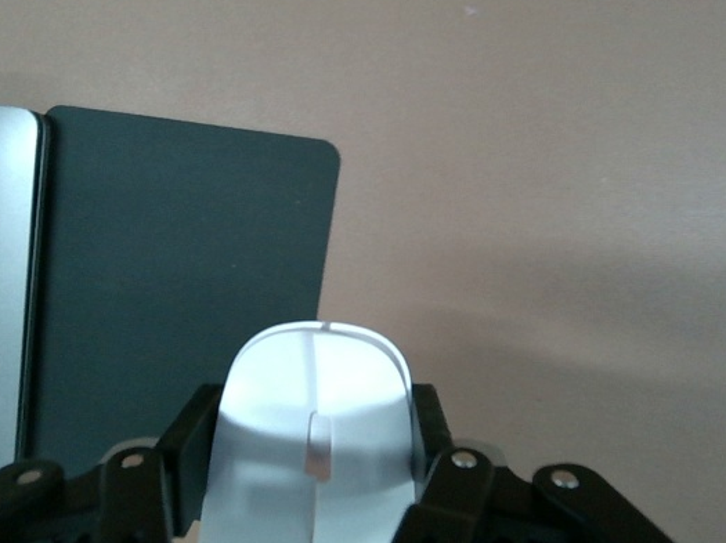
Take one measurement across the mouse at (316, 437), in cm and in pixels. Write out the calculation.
Actual span ≈ 4.9 cm
Edge pixels: (213, 437), (411, 437)
Apparent span = 411 - 213 = 198 px
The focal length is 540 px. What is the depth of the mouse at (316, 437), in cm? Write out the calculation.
Depth = focal length · actual span / apparent span = 540 · 4.9 / 198 = 13.4 cm
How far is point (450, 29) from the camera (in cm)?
25.6
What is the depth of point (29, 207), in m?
0.27
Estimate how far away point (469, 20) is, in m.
0.26
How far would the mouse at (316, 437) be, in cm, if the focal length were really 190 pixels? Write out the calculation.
Depth = focal length · actual span / apparent span = 190 · 4.9 / 198 = 4.7 cm
